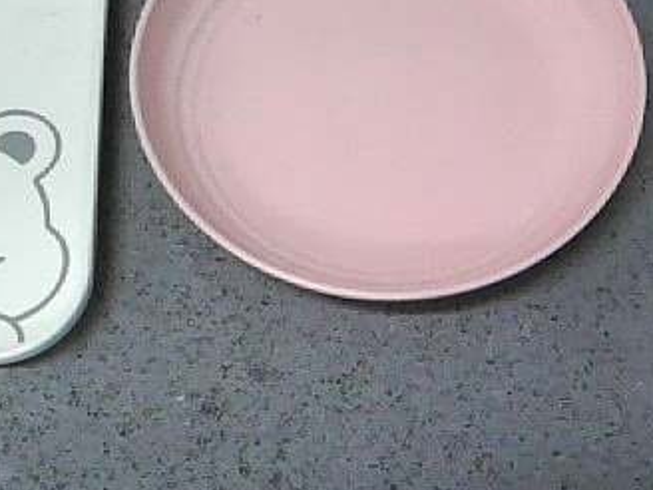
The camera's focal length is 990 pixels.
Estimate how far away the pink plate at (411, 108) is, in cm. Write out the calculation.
Physical span ~ 19.3 cm
Edge pixels: (134, 108), (642, 108)
Span in pixels = 642 - 134 = 508 px
Distance from the camera = focal length * physical span / span in pixels = 990 * 19.3 / 508 = 37.6 cm
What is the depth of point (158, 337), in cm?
36.9
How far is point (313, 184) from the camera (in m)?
0.386
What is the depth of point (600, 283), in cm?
38.2
